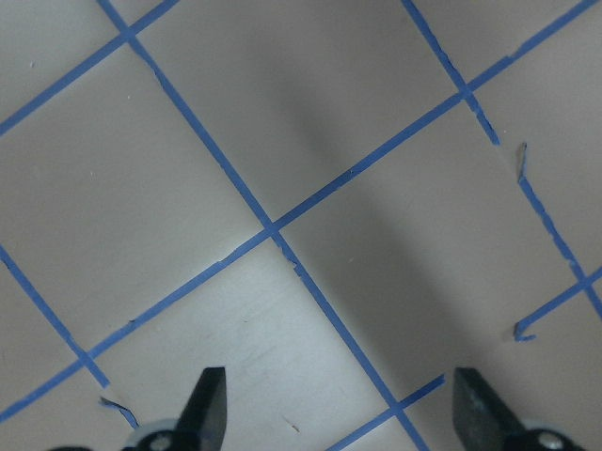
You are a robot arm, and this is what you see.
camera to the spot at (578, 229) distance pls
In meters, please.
About 0.467 m
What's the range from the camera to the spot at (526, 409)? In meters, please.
About 0.486 m
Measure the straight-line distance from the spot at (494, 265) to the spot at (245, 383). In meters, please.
About 0.299 m
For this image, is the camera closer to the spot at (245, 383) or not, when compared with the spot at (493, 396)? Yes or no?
No
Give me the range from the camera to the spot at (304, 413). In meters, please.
About 0.481 m
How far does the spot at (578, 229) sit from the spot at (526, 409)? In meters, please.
About 0.208 m
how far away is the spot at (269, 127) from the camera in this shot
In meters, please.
About 0.447 m
